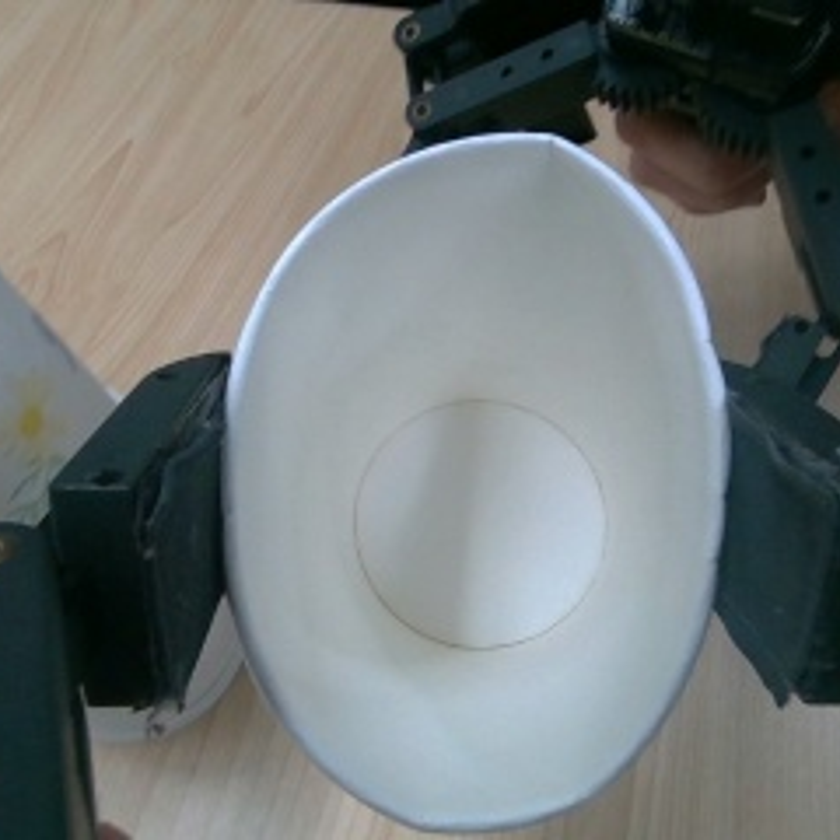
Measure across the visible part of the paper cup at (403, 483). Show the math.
True size ~ 6.2 cm
Edges: (229, 483), (722, 483)
Size in pixels = 722 - 229 = 493 px
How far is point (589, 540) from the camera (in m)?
0.131
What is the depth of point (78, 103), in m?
0.424
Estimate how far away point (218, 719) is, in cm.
24.2
